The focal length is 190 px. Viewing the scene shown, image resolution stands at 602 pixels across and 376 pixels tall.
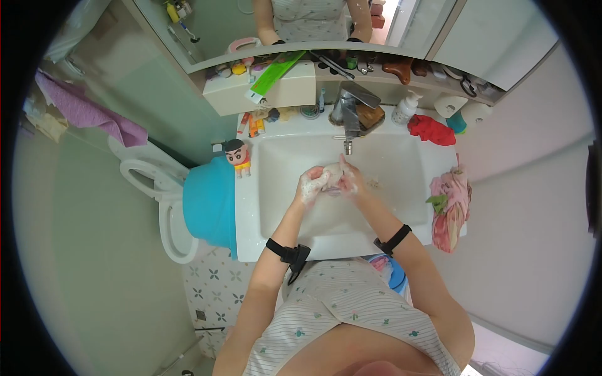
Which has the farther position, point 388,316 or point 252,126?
point 252,126

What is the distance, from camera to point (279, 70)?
0.31m

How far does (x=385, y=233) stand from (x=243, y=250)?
0.40m

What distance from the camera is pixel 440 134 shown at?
0.54m

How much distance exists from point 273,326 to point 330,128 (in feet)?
1.84

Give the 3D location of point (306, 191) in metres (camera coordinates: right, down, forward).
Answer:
(-0.002, 0.005, 0.432)

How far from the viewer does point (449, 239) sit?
44.7 centimetres

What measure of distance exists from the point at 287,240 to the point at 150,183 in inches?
43.05

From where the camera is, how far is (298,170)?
59.5 cm

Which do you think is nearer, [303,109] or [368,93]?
[368,93]

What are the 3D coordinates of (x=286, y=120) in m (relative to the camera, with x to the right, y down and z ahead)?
(-0.065, -0.226, 0.600)

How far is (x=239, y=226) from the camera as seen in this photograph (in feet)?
1.80

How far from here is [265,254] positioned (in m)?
0.40

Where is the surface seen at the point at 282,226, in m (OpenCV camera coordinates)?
(-0.055, 0.083, 0.425)

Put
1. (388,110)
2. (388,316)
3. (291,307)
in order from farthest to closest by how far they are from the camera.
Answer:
(388,110)
(291,307)
(388,316)

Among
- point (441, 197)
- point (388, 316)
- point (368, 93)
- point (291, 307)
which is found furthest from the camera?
point (441, 197)

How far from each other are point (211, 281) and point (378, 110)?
5.116 ft

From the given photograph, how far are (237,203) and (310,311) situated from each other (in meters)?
0.41

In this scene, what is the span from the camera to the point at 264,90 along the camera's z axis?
0.31 metres

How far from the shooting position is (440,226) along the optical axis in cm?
48.6

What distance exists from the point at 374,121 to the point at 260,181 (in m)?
0.40

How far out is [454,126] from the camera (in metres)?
0.57

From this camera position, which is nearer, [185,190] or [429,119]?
[429,119]
